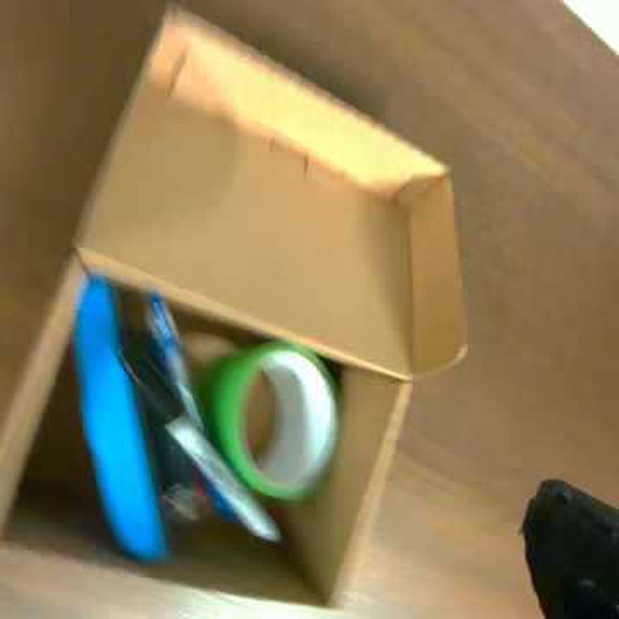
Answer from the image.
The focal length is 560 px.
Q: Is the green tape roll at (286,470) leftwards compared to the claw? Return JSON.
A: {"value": false}
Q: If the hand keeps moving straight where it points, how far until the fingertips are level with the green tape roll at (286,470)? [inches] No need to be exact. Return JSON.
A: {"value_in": 8}
